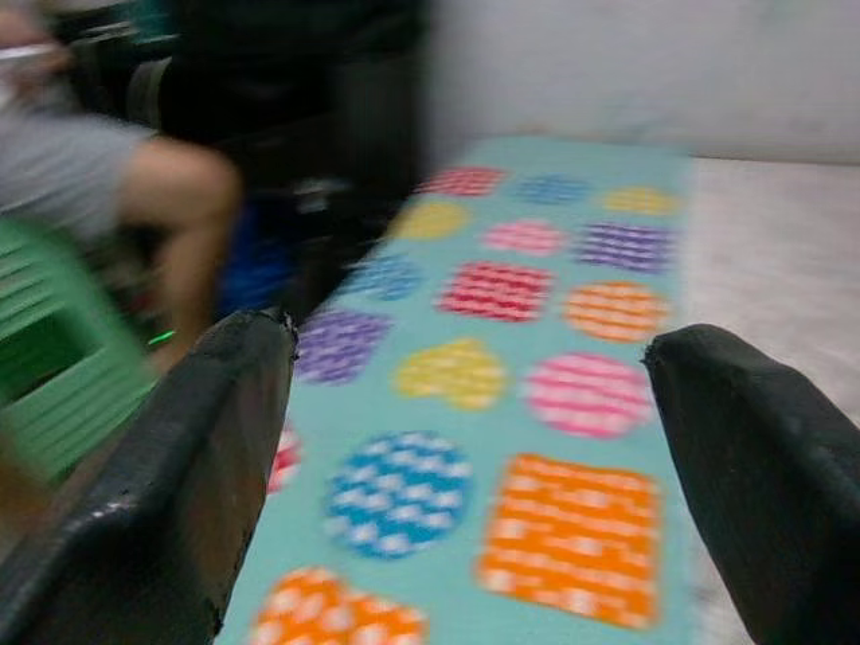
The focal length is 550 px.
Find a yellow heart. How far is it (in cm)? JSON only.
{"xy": [461, 372], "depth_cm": 62.4}
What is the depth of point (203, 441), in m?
0.062
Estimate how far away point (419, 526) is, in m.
0.471
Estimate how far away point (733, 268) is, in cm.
76.6
